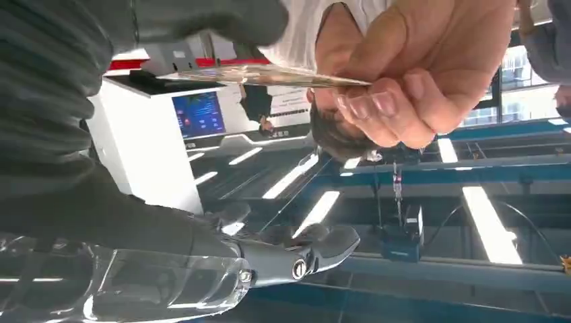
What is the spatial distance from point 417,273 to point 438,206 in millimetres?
1240

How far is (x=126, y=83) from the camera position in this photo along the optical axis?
1135 mm

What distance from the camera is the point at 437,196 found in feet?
10.566

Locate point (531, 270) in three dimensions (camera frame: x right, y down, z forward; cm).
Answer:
(160.3, 69.7, 188.2)

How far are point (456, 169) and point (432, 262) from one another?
58.35 inches

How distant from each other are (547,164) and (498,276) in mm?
1789

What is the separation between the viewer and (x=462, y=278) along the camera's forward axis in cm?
204.5

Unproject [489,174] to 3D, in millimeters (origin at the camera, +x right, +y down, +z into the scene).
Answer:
(2262, 124, 3204)

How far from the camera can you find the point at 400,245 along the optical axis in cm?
202.0

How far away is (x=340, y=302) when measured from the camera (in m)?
2.294

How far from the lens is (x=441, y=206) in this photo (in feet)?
10.314

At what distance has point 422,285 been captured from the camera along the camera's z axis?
2276 millimetres

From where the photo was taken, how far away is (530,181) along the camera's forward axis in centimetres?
310.3

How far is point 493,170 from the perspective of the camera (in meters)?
3.177

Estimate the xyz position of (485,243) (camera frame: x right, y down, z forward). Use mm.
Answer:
(1569, 632, 2265)
